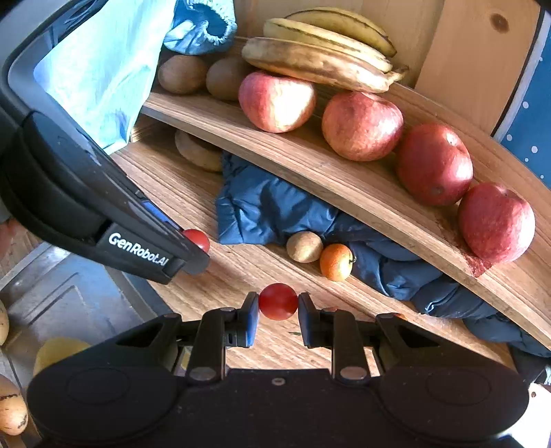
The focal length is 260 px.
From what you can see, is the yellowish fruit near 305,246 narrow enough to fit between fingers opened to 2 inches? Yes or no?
Yes.

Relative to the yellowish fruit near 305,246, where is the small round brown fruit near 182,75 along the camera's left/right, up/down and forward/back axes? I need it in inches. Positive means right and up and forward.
(-5.0, 7.4, 1.1)

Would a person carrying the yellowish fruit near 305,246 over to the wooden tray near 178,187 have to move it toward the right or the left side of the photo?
left

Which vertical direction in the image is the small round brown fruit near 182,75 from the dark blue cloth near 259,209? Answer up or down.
up

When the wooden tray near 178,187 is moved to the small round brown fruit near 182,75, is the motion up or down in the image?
up

